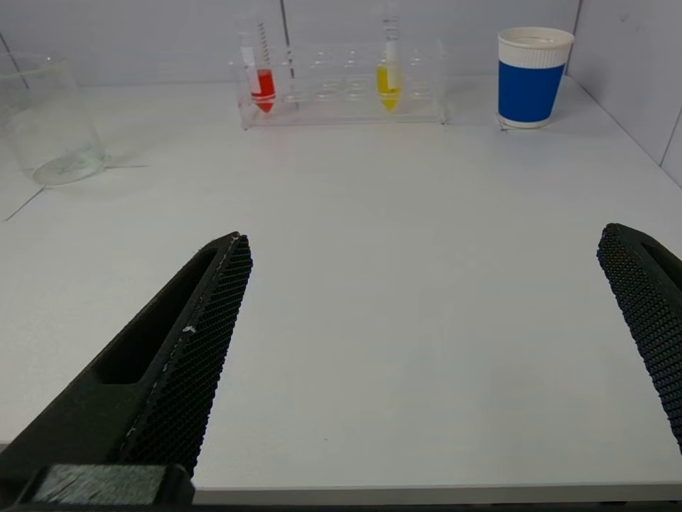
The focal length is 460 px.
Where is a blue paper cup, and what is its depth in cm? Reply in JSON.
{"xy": [536, 47], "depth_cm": 45.3}
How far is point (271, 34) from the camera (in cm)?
63.9
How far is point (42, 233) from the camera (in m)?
0.378
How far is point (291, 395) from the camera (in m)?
0.249
